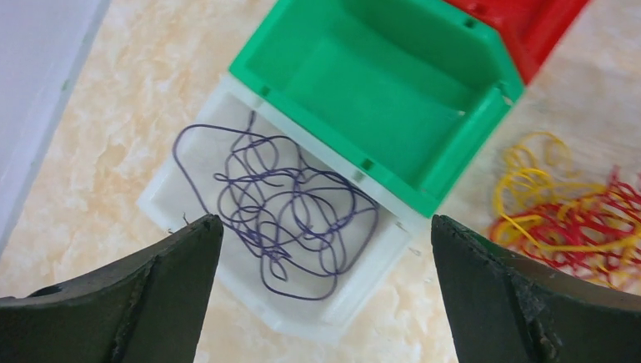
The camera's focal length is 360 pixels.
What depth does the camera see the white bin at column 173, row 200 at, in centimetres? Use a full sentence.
Looking through the camera, the white bin at column 173, row 200 is about 27.7 centimetres away.

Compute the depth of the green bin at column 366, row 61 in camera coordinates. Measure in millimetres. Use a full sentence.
The z-distance from the camera to the green bin at column 366, row 61 is 318 millimetres.

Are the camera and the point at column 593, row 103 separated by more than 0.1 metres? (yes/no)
yes

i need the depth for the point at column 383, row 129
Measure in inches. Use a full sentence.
The point at column 383, row 129 sits 12.2 inches from the camera.

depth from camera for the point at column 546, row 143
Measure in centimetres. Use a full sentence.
The point at column 546, row 143 sits 28.4 centimetres from the camera.

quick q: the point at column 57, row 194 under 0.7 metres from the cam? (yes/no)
yes

